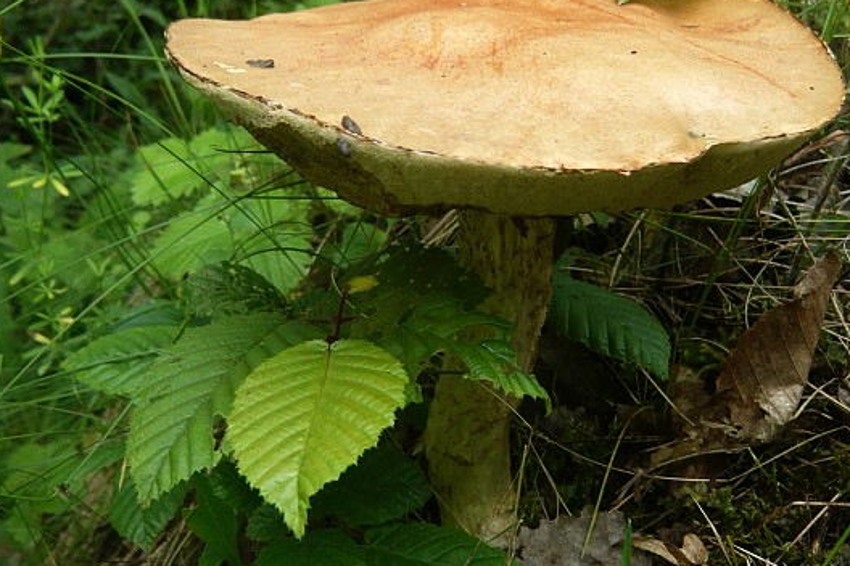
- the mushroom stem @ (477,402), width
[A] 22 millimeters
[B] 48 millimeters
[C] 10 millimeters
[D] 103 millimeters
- [A]
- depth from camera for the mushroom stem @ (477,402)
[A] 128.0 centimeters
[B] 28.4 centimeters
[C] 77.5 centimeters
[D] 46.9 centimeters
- [B]
